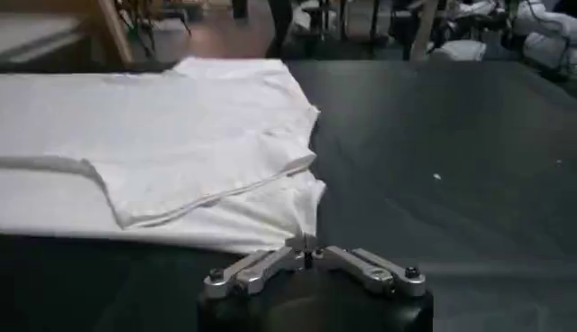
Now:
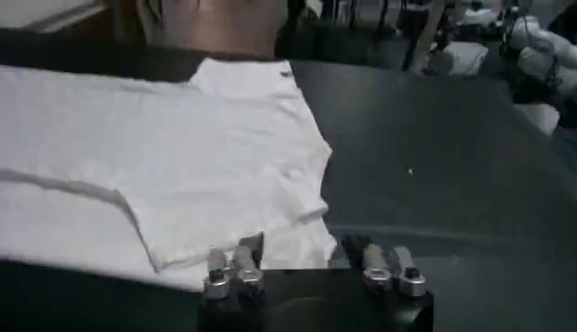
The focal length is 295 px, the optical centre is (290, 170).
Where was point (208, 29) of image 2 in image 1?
[201, 55]
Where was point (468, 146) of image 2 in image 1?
[506, 136]
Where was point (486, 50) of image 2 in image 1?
[484, 45]
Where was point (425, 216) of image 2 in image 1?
[470, 240]
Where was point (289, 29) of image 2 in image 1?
[278, 42]
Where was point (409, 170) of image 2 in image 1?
[435, 175]
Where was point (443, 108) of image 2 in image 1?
[461, 95]
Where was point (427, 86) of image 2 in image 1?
[437, 72]
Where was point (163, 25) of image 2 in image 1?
[156, 56]
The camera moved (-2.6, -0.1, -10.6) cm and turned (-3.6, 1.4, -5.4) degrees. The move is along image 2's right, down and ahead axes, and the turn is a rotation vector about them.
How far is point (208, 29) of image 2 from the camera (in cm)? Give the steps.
Same point in image 1: (201, 55)
Lens distortion: small
Without the rotation = (201, 55) rotated by (3.6, -1.4, 5.4) degrees = (203, 24)
Parallax in x = 203 - 208 = -5 px, too small to triangulate
Depth: about 325.2 cm
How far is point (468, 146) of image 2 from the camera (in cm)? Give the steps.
Same point in image 1: (506, 136)
Lens distortion: small
Without the rotation = (506, 136) rotated by (3.6, -1.4, 5.4) degrees = (500, 138)
Parallax in x = 500 - 468 = 32 px
Pixels from centre = 500 - 290 = 210 px
Depth = (focal length * move right - pixels from centre * move ahead) / parallax = (295 * (-2.6) - 210 * (-10.6)) / 32 = (-767 - (-2226)) / 32 = 1459 / 32 = 45.6 cm
